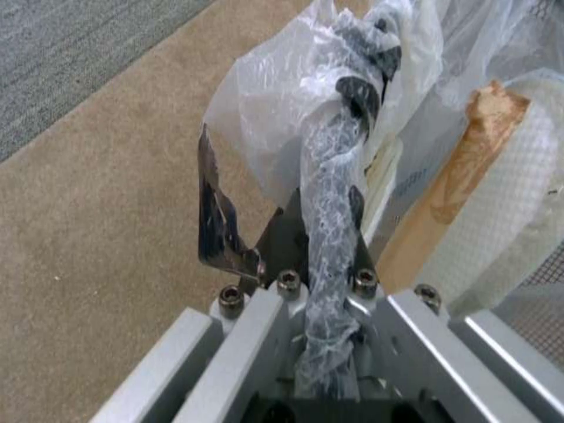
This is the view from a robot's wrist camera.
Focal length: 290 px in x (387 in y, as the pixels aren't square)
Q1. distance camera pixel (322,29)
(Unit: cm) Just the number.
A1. 12.8

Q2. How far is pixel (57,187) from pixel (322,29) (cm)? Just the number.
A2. 39.7

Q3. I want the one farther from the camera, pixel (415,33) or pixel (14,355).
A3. pixel (14,355)

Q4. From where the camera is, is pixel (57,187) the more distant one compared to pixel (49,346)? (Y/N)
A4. Y.

